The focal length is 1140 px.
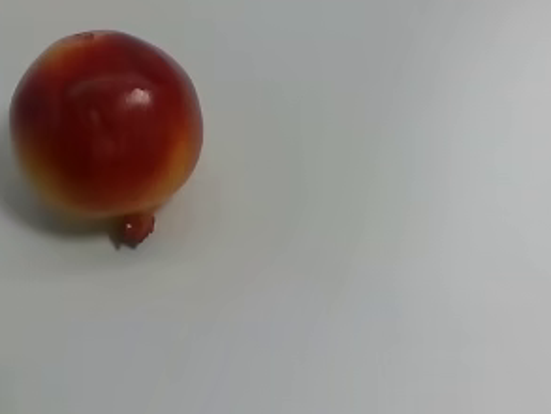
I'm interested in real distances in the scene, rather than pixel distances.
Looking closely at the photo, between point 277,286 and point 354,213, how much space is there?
0.173ft

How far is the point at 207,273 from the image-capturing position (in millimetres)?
479

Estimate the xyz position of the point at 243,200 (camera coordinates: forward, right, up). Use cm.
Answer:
(50.6, -1.4, 0.3)

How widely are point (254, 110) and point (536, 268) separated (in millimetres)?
149

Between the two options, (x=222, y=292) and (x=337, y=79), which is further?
(x=337, y=79)

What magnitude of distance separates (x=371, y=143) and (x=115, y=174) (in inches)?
5.44

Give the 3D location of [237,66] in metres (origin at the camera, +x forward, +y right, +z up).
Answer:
(0.559, -0.018, 0.069)

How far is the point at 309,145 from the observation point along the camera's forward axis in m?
0.528

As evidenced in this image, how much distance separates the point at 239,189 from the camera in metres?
0.510

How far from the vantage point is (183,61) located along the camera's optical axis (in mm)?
560

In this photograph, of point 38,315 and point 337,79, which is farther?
point 337,79

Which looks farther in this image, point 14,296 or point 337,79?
point 337,79

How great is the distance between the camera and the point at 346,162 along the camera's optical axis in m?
0.522

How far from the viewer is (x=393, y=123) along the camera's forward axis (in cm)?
54.0

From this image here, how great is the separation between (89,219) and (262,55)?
130 millimetres

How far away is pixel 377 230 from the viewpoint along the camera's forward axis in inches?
19.61

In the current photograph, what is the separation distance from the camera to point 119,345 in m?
0.456

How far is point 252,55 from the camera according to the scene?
1.850ft

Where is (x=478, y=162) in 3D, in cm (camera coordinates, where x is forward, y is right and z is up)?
(52.6, 9.3, 2.0)
